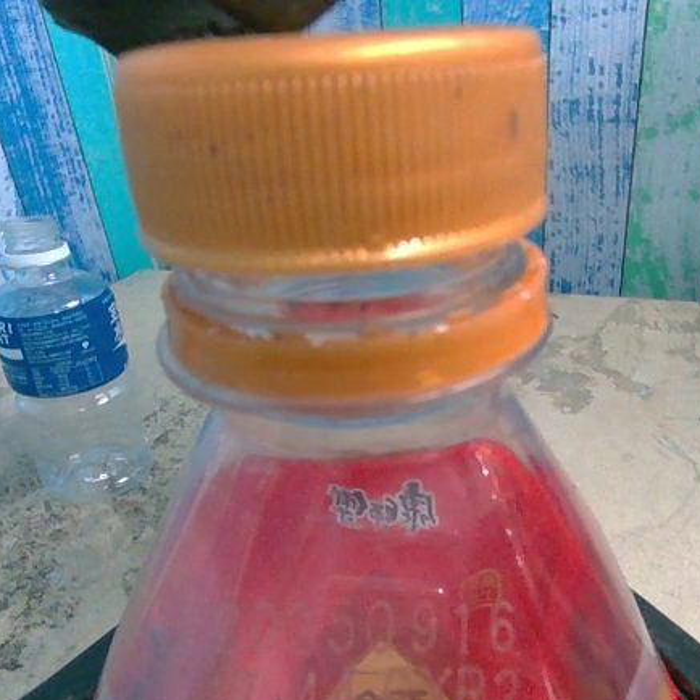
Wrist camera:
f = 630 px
- Which of the red bottle located at (379, 589) or the blue-labelled bottle located at (54, 318) has the larger y coordinate if y increases upward in the image?
- The blue-labelled bottle
- Scanning the photo from left to right, which object comes up first: the red bottle located at (379, 589) or the blue-labelled bottle located at (54, 318)?
- The blue-labelled bottle
- If the blue-labelled bottle located at (54, 318) rolls and bumps the red bottle located at (379, 589), does the red bottle located at (379, 589) get pushed right or left as the camera sees it?
- Right
- If the lens is focused on the red bottle located at (379, 589), should I tell the photographer to turn the focus farther or nearer to sharpen the blue-labelled bottle located at (54, 318)?
- Farther
